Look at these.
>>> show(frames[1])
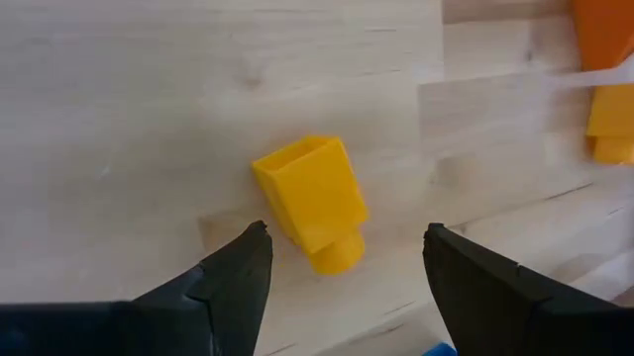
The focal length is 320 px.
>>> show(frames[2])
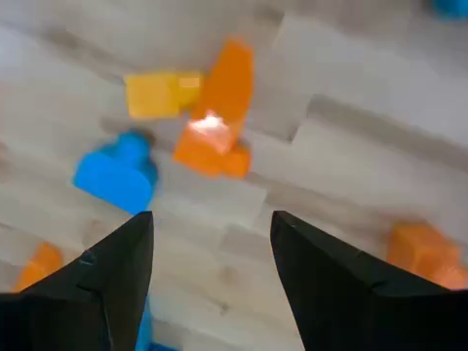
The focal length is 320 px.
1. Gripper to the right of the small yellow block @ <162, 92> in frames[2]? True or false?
True.
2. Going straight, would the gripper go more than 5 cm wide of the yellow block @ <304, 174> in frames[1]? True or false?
False.
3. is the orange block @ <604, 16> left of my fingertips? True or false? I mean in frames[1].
False.
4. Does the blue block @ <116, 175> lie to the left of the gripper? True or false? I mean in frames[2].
True.
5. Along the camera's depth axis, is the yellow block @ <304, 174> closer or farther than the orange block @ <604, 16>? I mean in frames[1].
Closer.
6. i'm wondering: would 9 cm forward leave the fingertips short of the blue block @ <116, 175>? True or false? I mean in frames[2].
True.
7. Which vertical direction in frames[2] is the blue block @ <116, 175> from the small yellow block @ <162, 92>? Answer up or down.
Down.
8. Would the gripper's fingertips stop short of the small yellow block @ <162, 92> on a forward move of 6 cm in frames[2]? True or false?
True.
